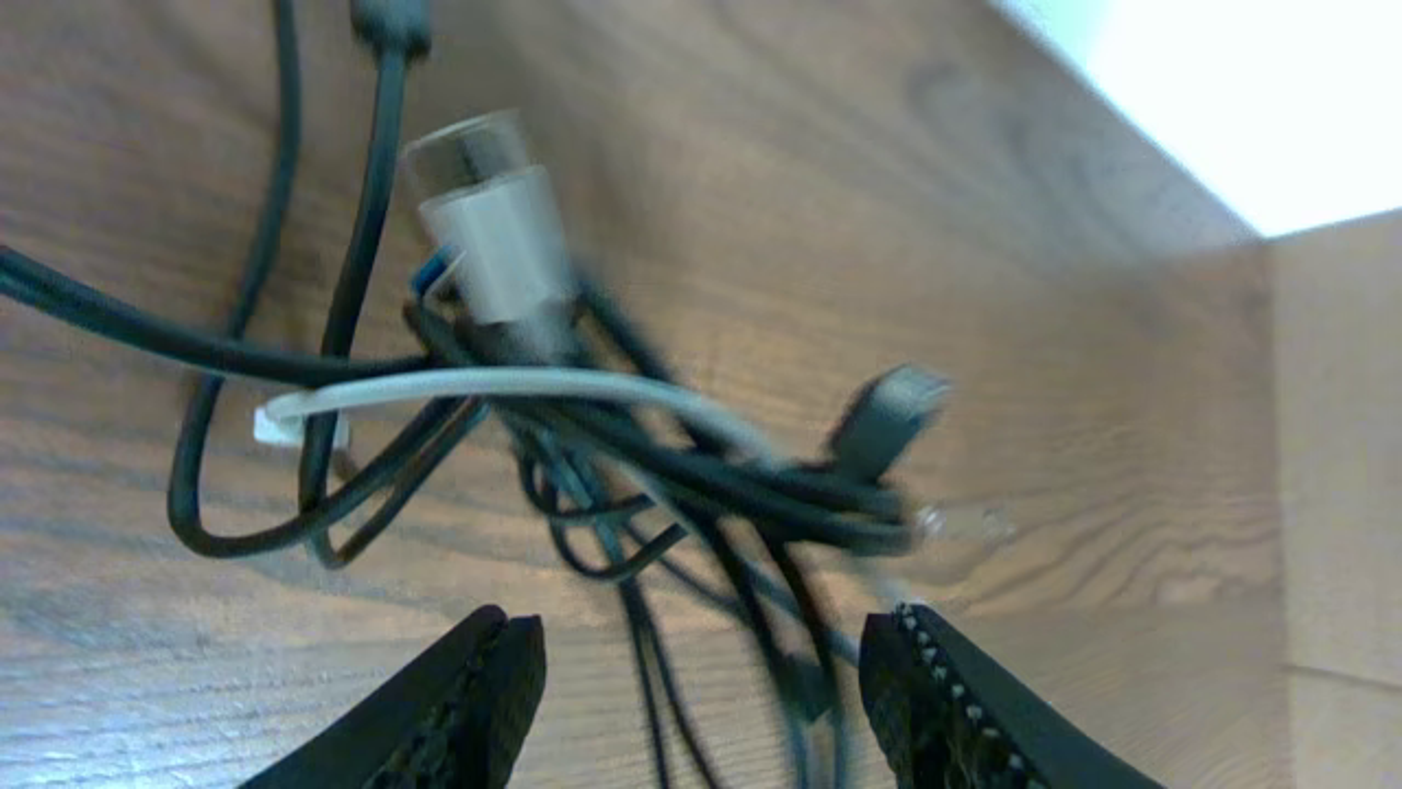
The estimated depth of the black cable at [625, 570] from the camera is 23.4 cm.
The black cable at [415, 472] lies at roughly 19.9 cm from the camera.
